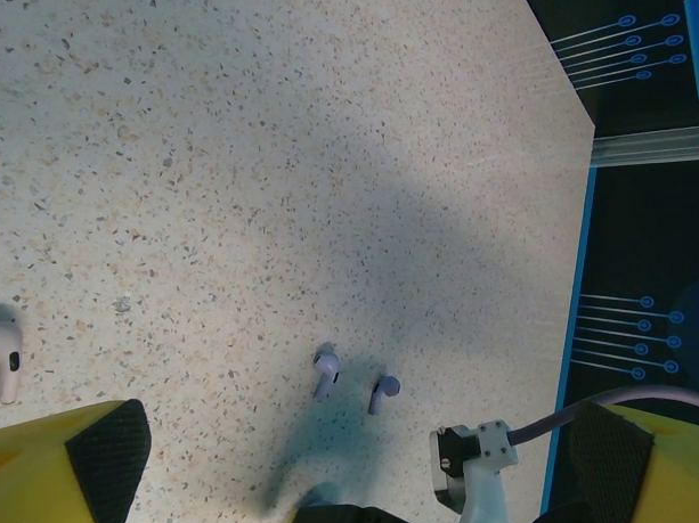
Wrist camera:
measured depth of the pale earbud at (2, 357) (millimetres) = 163
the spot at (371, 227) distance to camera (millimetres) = 329
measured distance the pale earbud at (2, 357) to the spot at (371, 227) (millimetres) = 228
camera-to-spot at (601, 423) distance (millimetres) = 85
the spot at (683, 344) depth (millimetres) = 630
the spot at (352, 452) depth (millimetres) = 328
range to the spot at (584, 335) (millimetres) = 718
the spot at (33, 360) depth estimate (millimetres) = 181
